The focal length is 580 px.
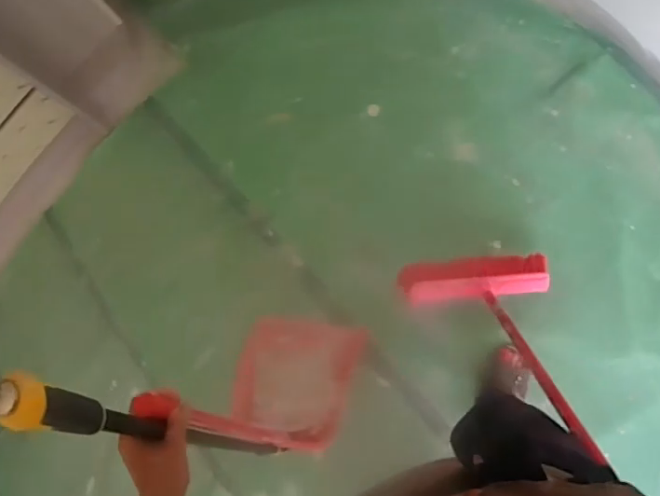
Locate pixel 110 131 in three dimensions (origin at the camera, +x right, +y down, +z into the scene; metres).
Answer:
(-0.662, -0.370, 1.626)

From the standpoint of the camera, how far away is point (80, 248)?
1587mm

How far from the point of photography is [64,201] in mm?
1642

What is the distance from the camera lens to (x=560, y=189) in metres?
1.34

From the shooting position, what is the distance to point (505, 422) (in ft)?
1.15

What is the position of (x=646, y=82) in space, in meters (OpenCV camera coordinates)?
(0.823, -0.480, 1.328)

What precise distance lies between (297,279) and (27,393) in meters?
1.13

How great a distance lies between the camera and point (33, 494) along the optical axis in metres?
1.50

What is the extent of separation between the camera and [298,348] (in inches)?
47.19

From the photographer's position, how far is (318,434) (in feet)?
3.78

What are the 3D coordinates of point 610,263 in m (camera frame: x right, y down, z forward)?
(0.672, 0.018, 1.268)

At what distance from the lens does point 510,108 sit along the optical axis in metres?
1.42

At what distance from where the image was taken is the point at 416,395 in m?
1.30
